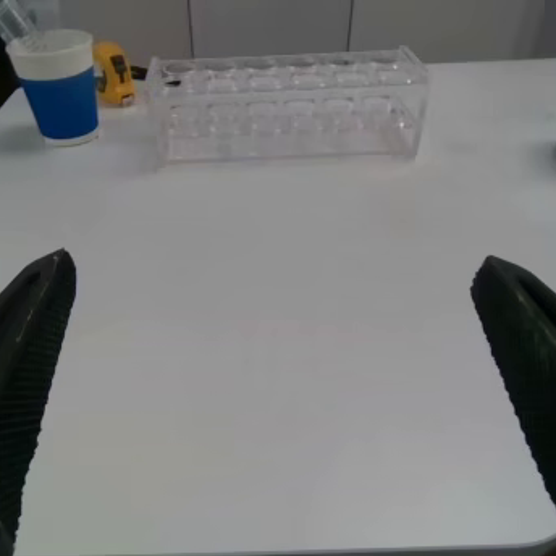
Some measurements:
From the image, the width of the blue-banded paper cup is estimated at 6.3 centimeters.
The true length of the blue-banded paper cup, not its pixel size, is 10.6 centimeters.
